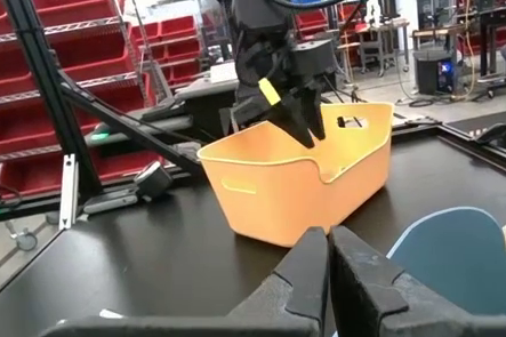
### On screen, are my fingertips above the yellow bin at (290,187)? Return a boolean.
False

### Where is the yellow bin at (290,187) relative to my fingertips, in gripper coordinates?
Left by 0.006 meters, then down by 0.100 meters, then forward by 0.292 meters

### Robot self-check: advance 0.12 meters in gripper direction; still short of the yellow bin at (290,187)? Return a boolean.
True

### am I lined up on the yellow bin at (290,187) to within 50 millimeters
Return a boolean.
False

